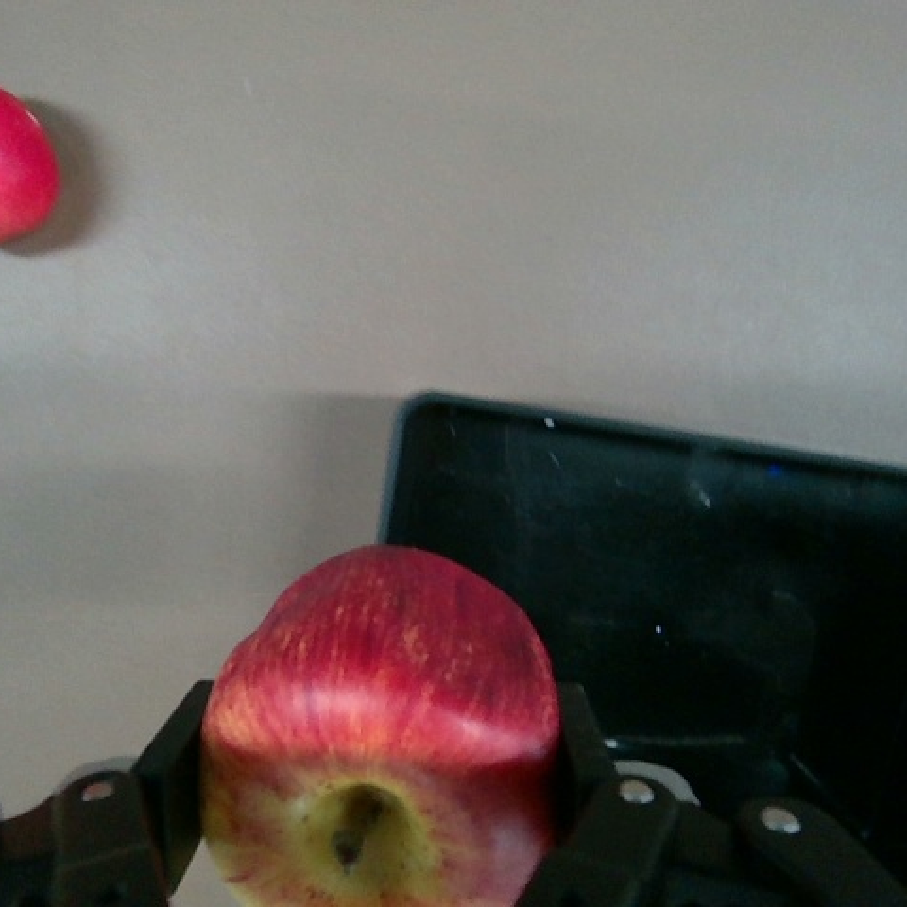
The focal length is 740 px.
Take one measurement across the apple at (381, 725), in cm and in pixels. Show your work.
Real span ≈ 6.2 cm
Edges: (203, 725), (558, 725)
Span in the image = 558 − 203 = 355 px
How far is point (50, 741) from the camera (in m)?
0.419
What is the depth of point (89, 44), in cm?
36.1
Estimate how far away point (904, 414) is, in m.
0.393
